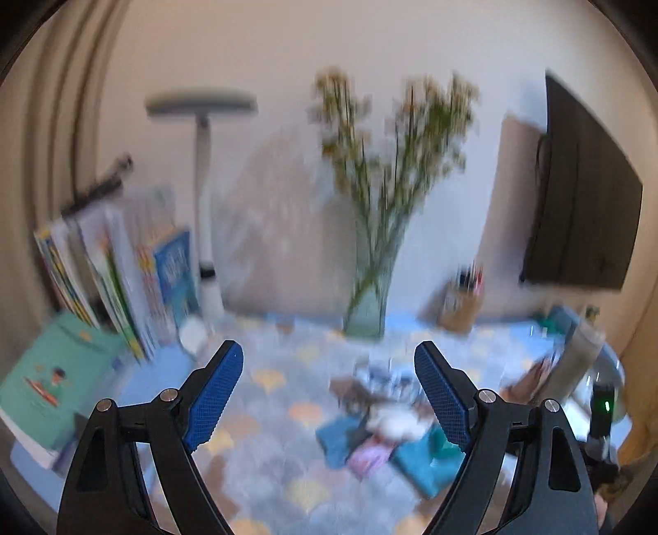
The straight-line distance between the spot at pixel [440, 73] and the lamp located at [204, 165] is 49 cm.
The estimated distance from the spot at pixel [403, 399] to the spot at pixel [161, 185] is 59 cm.
The lamp located at [204, 165] appears at a camera distance of 37 cm.
The spot at pixel [304, 369] is at a depth of 42 cm.
In this photo, of the spot at pixel [406, 426] and the spot at pixel [282, 94], the one closer to the camera is the spot at pixel [406, 426].
The distance between the camera and the spot at pixel [285, 83] comes out to 36 cm.
The segment joining the spot at pixel [406, 426] and the spot at pixel [304, 369] has a length of 21 cm.
The direct distance between the spot at pixel [285, 83] and the spot at pixel [282, 94] works out to 2 cm.
